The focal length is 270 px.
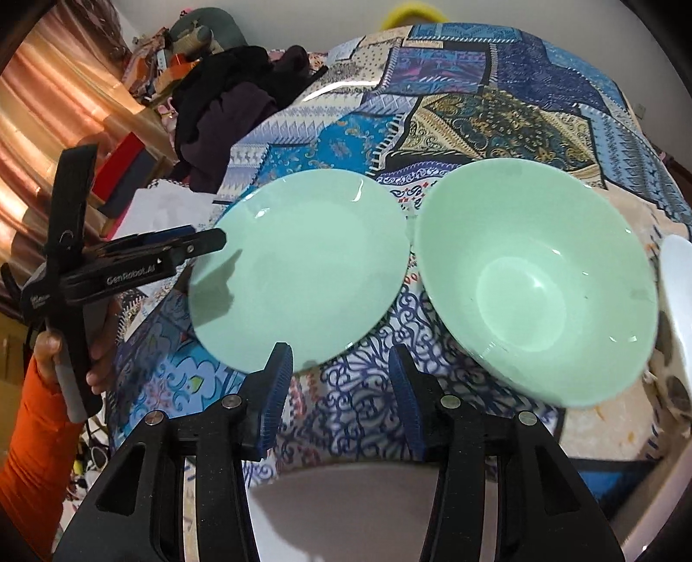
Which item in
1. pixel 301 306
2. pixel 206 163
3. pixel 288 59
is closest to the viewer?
pixel 301 306

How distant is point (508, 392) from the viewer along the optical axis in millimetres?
103

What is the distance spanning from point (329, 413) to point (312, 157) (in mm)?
262

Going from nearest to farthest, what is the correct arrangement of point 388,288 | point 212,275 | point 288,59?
point 388,288 → point 212,275 → point 288,59

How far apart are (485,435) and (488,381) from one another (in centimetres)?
5.5

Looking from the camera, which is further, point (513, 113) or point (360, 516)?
point (513, 113)

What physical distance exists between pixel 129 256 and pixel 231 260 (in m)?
0.108

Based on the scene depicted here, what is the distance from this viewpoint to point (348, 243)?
196 millimetres

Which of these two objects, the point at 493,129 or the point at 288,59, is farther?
the point at 288,59

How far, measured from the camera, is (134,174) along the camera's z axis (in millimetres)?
683

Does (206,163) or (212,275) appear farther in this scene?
(206,163)

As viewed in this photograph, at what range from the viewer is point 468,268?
14.4 centimetres

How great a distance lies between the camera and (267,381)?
8.8 cm

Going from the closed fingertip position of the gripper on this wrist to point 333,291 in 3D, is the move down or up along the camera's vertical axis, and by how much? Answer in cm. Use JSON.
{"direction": "up", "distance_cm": 3.4}

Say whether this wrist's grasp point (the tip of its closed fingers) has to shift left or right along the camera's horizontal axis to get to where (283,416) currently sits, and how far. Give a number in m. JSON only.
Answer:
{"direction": "left", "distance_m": 0.035}

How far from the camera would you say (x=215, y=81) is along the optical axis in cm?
42.1

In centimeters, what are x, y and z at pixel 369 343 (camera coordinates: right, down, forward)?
(1.8, 3.3, 15.2)

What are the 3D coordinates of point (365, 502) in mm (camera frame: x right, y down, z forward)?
(12, 94, 88)

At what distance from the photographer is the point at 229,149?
0.431 meters

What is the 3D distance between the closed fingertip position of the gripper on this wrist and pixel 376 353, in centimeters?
2.6

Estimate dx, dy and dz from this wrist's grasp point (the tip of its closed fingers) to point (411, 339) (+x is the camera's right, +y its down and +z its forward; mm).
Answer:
(38, -8, 11)

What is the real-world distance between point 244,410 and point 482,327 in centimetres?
12.4

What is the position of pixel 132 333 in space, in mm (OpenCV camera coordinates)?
(-262, 59, 262)

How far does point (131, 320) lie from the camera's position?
448mm

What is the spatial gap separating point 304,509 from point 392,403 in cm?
7.0

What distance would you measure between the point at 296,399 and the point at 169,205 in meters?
0.591

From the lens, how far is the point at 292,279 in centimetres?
19.8
